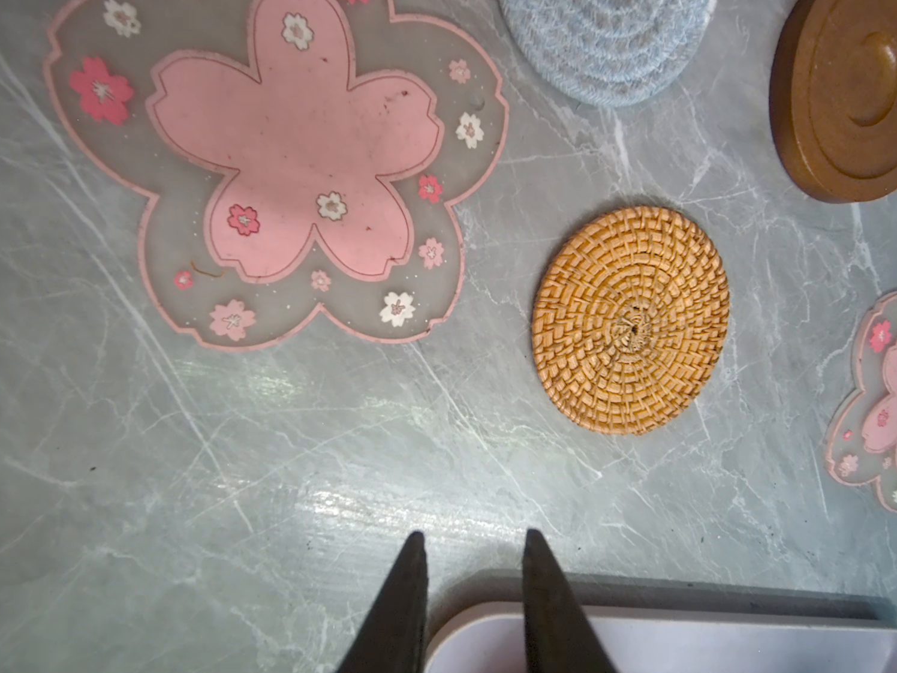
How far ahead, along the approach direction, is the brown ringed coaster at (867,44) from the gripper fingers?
6.9 in
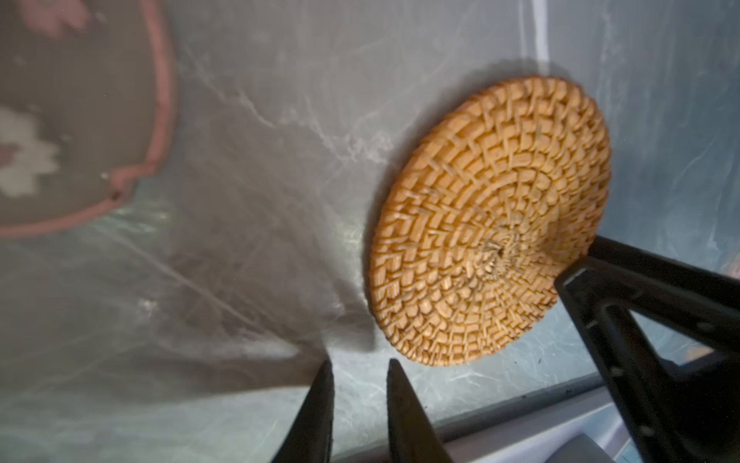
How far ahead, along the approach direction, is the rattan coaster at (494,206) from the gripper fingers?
0.8 in
